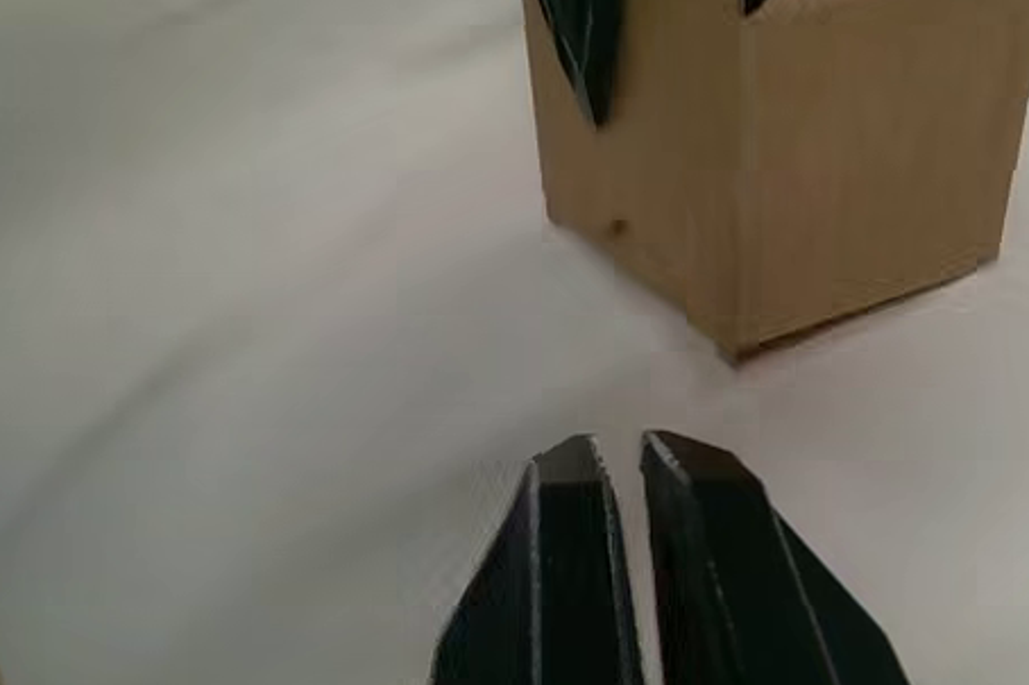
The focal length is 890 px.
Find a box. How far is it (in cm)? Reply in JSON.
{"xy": [837, 132], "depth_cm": 17.5}
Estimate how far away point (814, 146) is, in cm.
17.5
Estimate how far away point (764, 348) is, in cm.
20.5
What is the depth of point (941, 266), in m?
0.21
